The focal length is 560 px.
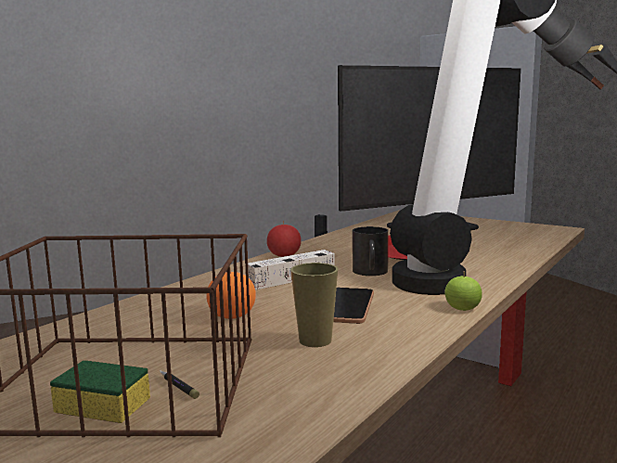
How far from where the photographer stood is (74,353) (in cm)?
57.7

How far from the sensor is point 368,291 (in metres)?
1.03

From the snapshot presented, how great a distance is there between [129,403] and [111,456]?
0.249 feet

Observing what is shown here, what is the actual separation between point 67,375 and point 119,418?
0.291 feet

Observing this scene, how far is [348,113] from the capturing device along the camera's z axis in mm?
1430

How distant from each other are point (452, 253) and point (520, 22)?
482 millimetres

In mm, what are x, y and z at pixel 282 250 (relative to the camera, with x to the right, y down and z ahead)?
(-59, 42, 1286)

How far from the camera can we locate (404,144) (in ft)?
4.97

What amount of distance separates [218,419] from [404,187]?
1.07 meters

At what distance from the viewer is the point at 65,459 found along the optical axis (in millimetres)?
559

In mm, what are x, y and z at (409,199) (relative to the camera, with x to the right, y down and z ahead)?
(281, -90, 1556)

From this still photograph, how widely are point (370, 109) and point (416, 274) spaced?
57.4 centimetres

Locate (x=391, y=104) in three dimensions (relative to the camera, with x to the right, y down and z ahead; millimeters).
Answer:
(218, -336, 1476)

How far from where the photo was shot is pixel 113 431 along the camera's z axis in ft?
1.95

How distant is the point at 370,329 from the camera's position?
2.866 ft

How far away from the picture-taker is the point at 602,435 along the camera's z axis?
2.17 metres

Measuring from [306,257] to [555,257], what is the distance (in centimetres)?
60.5

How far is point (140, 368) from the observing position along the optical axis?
0.67 m
